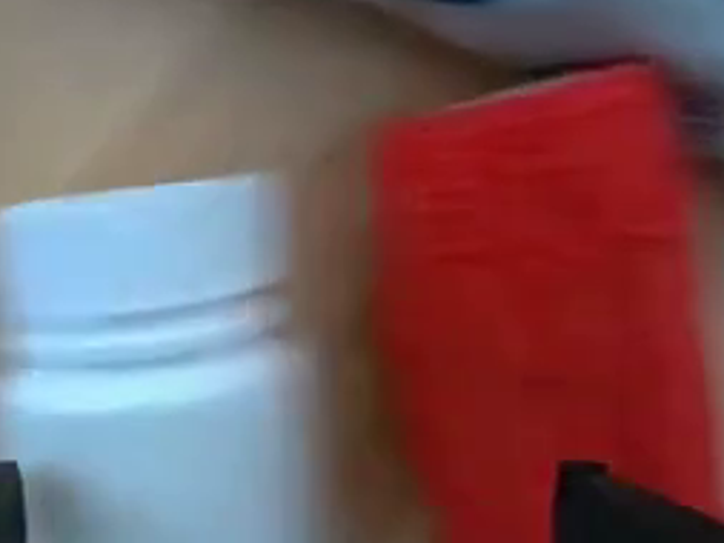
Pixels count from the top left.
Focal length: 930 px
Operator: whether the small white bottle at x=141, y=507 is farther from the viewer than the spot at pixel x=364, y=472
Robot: No.
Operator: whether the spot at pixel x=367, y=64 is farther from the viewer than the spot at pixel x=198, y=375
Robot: Yes.
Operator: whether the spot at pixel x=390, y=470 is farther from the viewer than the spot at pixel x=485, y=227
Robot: Yes.
